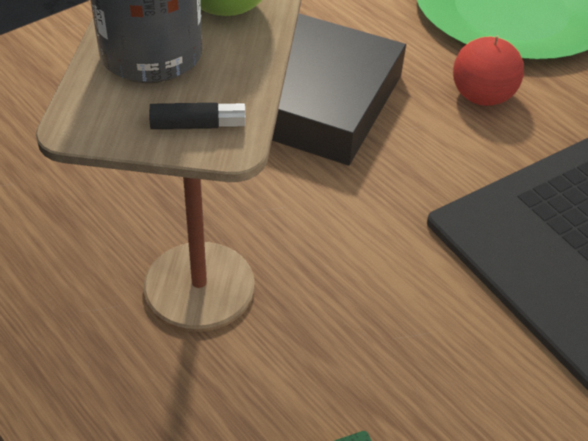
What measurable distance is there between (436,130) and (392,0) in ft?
0.761

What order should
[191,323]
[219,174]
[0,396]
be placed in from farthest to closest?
[191,323] > [0,396] > [219,174]

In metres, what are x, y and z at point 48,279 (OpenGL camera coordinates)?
(-0.203, -0.049, -0.700)

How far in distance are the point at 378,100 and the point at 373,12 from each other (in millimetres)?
192

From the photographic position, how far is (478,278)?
715 mm

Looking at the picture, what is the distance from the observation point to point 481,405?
0.635 m

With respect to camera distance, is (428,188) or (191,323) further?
(428,188)

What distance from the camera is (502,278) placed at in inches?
27.70

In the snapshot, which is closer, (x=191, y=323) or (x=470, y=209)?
(x=191, y=323)

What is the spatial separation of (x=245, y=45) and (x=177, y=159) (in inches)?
4.36

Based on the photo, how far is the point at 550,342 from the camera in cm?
66.4

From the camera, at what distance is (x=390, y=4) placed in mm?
994

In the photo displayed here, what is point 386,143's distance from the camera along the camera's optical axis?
829 millimetres

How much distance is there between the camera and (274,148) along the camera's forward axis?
0.818 m

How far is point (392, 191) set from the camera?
78.5 centimetres

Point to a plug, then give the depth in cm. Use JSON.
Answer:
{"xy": [195, 115], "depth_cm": 46.7}

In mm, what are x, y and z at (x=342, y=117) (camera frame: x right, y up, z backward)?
(46, 96, -787)

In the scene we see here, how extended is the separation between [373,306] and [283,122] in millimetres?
210
